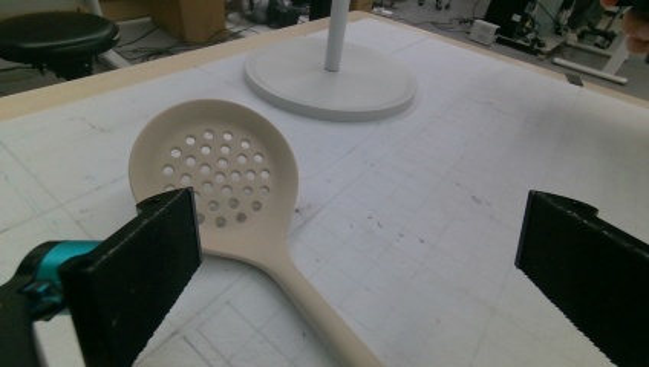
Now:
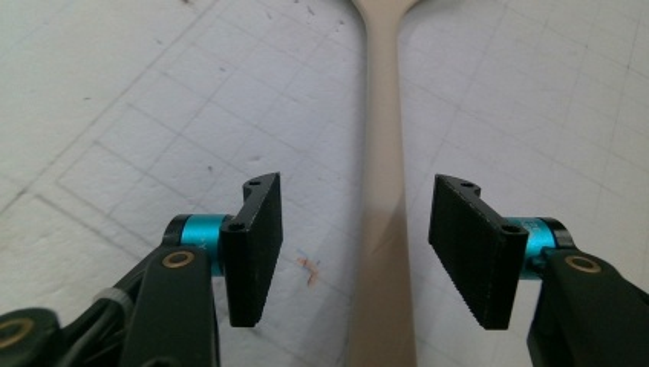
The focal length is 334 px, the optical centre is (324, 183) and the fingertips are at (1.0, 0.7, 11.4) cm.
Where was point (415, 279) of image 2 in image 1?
out of view
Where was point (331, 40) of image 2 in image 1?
[394, 247]
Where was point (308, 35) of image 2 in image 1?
[377, 242]
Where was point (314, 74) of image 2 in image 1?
[381, 271]
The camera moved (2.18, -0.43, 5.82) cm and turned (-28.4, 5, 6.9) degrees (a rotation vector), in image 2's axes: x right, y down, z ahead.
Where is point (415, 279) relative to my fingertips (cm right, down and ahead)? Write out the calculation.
In image 1: out of view, so can't triangulate
Estimated depth ≈ 12.4 cm
Right of the camera = (x − centre x) × depth / focal length = (415 − 324) × 12.4 / 334 = 3.4 cm
Down from the camera = (y − centre y) × depth / focal length = (279 − 183) × 12.4 / 334 = 3.6 cm
Offset = (right, down, depth) − fingertips = (3.4, 3.6, 12.4) − (1.0, 0.7, 11.4) = (2.4, 2.9, 1.0) cm
Is that point where the fingertips would close? no
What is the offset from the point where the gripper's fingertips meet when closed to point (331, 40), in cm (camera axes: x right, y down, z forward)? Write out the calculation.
In image 1: (394, 247)
Lens distortion: small
With the camera's turn undone = (394, 247) rotated by (28.4, -5, -6.9) degrees = (362, 70)
Disparity in x = 362 − 331 = 31 px
Pixels from centre = 362 − 324 = 38 px
Depth = (focal length × move right − pixels from centre × move ahead) / disparity = (334 × 2.18 − 38 × 5.82) / 31 = (728.12 − 221.16) / 31 = 506.96 / 31 = 16.4 cm
Right of the camera = (x − centre x) × depth / focal length = (331 − 324) × 16.4 / 334 = 0.3 cm
Down from the camera = (y − centre y) × depth / focal length = (40 − 183) × 16.4 / 334 = -7.0 cm
Offset = (right, down, depth) − fingertips = (0.3, -7.0, 16.4) − (1.0, 0.7, 11.4) = (-0.7, -7.7, 5.0) cm
Is that point where the fingertips would close? no
